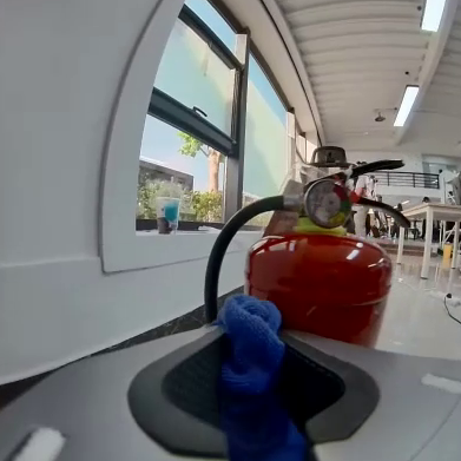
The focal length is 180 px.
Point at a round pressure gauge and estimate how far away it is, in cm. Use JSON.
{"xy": [327, 201], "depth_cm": 12.3}
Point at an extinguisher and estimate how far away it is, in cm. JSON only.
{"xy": [327, 278], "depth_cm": 8.9}
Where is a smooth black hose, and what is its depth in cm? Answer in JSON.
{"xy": [275, 203], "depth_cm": 15.3}
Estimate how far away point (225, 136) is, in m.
1.204
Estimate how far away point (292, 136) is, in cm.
276.4
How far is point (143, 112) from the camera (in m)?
0.406
